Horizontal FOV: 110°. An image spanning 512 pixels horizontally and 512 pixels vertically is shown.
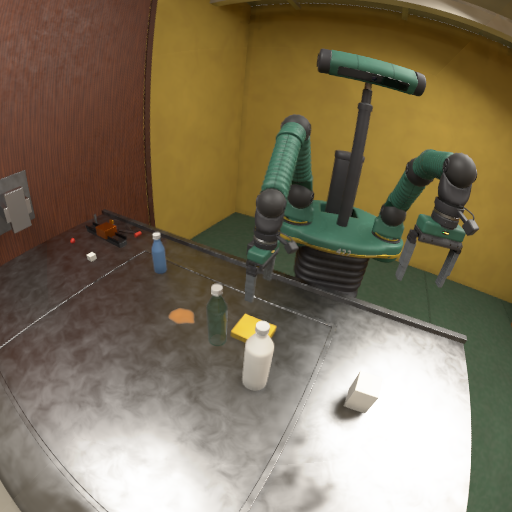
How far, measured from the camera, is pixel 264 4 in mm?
2271

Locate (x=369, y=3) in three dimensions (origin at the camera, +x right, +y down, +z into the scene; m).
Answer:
(1.213, -2.698, 1.743)

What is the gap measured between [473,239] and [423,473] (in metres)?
3.08

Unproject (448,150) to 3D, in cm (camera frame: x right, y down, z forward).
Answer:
(210.7, -115.5, 222.7)

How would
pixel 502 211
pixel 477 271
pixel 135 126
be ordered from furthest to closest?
pixel 477 271 > pixel 502 211 > pixel 135 126

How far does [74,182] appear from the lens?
139.2 cm

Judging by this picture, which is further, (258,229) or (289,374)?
(289,374)

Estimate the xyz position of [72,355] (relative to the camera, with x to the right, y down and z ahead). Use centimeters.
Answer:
(-59.2, 32.1, 67.6)

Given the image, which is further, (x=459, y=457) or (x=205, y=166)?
(x=205, y=166)

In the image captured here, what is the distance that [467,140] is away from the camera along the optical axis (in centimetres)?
206.0

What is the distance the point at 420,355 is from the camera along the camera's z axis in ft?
2.62

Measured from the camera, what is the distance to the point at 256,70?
279.6cm

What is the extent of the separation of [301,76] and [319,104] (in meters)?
0.41

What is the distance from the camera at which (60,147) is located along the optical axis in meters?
1.21

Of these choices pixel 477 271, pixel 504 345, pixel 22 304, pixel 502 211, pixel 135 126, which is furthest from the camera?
pixel 477 271

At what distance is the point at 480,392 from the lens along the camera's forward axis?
141.1 centimetres

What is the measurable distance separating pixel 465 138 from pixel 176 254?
10.015 feet

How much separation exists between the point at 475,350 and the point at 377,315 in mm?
1894

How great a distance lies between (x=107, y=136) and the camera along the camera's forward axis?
1492 mm

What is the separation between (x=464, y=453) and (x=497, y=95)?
10.664 feet

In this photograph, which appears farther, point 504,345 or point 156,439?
point 504,345

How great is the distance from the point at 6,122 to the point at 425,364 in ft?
7.22

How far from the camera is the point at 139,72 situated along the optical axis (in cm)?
147.7
